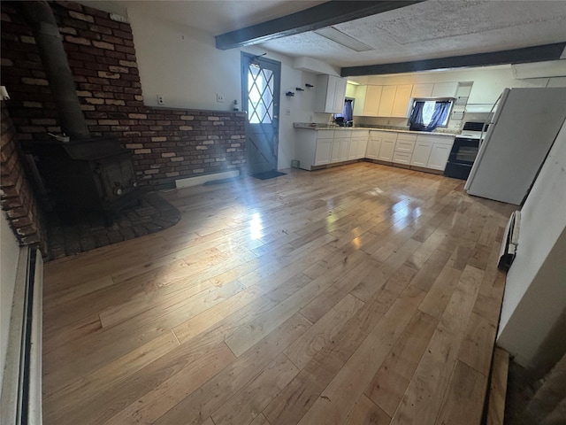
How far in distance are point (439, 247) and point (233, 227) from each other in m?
2.11

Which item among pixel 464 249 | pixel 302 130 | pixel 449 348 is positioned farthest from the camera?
pixel 302 130

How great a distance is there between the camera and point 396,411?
3.15ft

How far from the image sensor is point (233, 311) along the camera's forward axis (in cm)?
142

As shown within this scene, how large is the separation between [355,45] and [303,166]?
2.35 meters

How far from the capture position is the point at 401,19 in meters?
2.55

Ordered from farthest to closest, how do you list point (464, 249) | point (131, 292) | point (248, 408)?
1. point (464, 249)
2. point (131, 292)
3. point (248, 408)

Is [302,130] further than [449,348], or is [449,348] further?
[302,130]

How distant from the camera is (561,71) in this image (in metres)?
3.55

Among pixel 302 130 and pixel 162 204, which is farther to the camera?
pixel 302 130

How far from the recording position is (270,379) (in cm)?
106

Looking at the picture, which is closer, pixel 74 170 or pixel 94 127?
pixel 74 170

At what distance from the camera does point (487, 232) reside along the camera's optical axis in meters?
2.58

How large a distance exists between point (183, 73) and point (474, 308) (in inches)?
161

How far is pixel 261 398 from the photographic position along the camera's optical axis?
98cm

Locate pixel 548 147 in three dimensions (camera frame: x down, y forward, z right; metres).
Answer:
(-0.89, 3.07, 3.64)

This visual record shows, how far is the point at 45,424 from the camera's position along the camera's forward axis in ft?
2.82

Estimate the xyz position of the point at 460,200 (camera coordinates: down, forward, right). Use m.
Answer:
(-0.19, 3.58, 2.83)

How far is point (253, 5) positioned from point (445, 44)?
2861mm

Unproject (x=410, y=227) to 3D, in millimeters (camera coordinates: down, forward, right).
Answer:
(179, 2596, 1481)

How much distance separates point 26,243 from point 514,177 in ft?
18.7

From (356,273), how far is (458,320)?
0.67m

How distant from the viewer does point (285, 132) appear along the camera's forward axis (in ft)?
16.0
